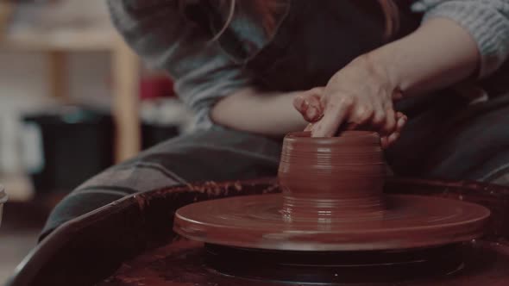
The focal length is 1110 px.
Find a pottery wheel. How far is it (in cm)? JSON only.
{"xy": [335, 230], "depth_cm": 112.2}
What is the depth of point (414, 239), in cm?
112.6
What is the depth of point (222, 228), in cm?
115.4
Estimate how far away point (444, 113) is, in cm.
165.7
